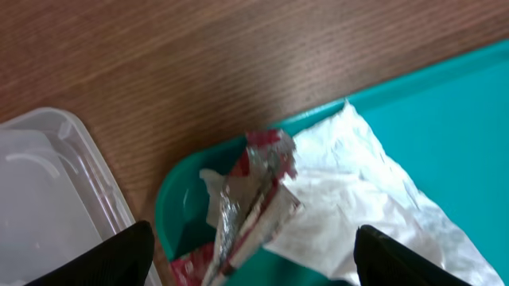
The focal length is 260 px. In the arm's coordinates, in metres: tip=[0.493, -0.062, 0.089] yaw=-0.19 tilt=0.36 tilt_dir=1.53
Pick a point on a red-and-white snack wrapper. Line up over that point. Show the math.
Red-and-white snack wrapper: pixel (254, 198)
Spot straight below the gripper: (255, 213)
Offset right in the picture ~ -0.001 m
Offset up in the picture ~ 0.006 m
Picture right, in the arm's axes = (cos(yaw), sin(yaw)) = (cos(-0.19), sin(-0.19)) = (0.982, -0.189)
Picture up, in the arm's axes = (-sin(yaw), cos(yaw)) = (0.189, 0.982)
Move = offset right * picture right + offset up * picture up = -0.001 * (0.982, -0.189) + 0.006 * (0.189, 0.982) = (0.000, 0.006) m
New position = tip + move = (0.493, -0.062) + (0.000, 0.006) = (0.493, -0.056) m
Length of the move = sqrt(0.000**2 + 0.006**2) = 0.006 m
Lined up already (within 0.02 m)? 0.006 < 0.02, so yes
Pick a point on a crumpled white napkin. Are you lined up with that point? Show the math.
Crumpled white napkin: pixel (359, 198)
Spot straight below the gripper: (255, 213)
Offset right in the picture ~ 0.063 m
Offset up in the picture ~ -0.006 m (as if seen from straight overhead; perspective puts the point's pixel above the landing spot)
Picture right, in the arm's axes = (cos(yaw), sin(yaw)) = (cos(-0.19), sin(-0.19)) = (0.982, -0.189)
Picture up, in the arm's axes = (-sin(yaw), cos(yaw)) = (0.189, 0.982)
Move = offset right * picture right + offset up * picture up = 0.063 * (0.982, -0.189) + (-0.006) * (0.189, 0.982) = (0.061, -0.018) m
New position = tip + move = (0.493, -0.062) + (0.061, -0.018) = (0.554, -0.080) m
Length of the move = sqrt(0.061**2 + (-0.018)**2) = 0.064 m
Lined up (within 0.02 m)? 0.064 >= 0.02, so no
